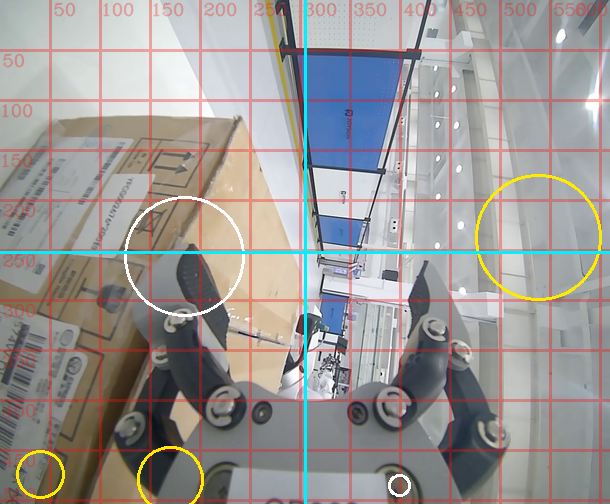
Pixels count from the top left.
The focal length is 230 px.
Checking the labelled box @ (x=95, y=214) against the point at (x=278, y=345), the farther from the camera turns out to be the point at (x=278, y=345).
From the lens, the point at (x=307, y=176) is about 3.44 metres away.
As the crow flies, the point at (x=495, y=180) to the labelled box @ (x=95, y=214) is 6.12 metres.
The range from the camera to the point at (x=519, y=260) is 4.19 metres.
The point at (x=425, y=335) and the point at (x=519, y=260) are 5.74 metres apart.
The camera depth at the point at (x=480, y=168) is 5.12 metres.
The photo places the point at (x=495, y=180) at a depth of 4.55 metres.
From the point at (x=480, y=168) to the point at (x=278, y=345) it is 6.58 metres.
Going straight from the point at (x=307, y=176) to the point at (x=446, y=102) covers 5.33 metres.
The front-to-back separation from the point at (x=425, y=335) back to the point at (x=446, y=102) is 5.83 metres.
